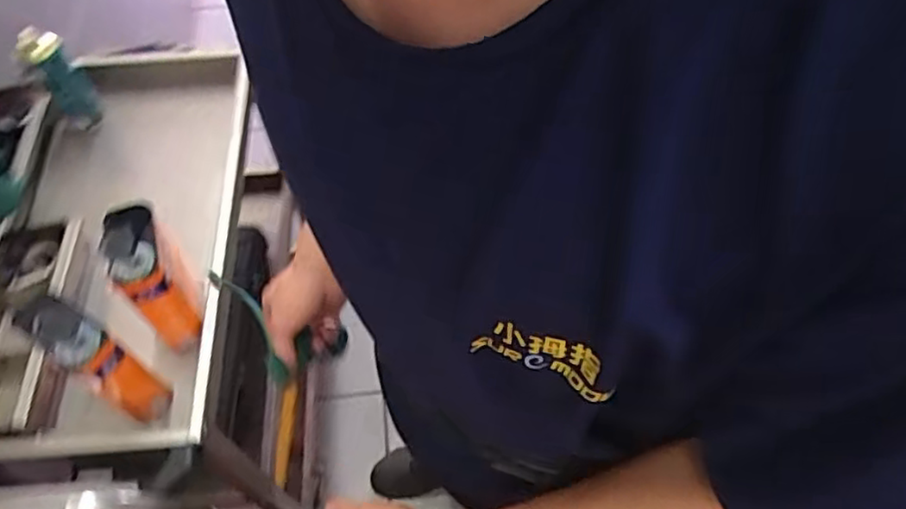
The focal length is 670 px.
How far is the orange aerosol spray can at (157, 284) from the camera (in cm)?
85.0
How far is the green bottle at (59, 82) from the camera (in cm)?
106.6
